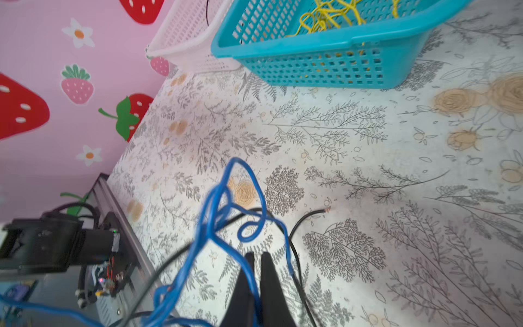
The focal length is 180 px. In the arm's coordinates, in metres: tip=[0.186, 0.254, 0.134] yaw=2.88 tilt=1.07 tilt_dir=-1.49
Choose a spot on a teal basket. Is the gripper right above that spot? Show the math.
Teal basket: pixel (365, 56)
Spot straight below the gripper: (319, 264)
Offset right in the picture ≈ 0.087 m
Offset up in the picture ≈ 0.154 m
Picture right, in the arm's axes = (cos(yaw), sin(yaw)) = (cos(2.88), sin(2.88)) = (-0.966, 0.259)
Picture up, in the arm's axes = (-sin(yaw), cos(yaw)) = (-0.259, -0.966)
Move = offset right * picture right + offset up * picture up = 0.087 * (-0.966, 0.259) + 0.154 * (-0.259, -0.966) = (-0.124, -0.126) m
Goal = tip + move = (0.186, 0.254) + (-0.124, -0.126) = (0.062, 0.128) m
Distance to move = sqrt((-0.124)^2 + (-0.126)^2) = 0.177 m
Lined up (within 0.02 m)? 0.177 >= 0.02, so no
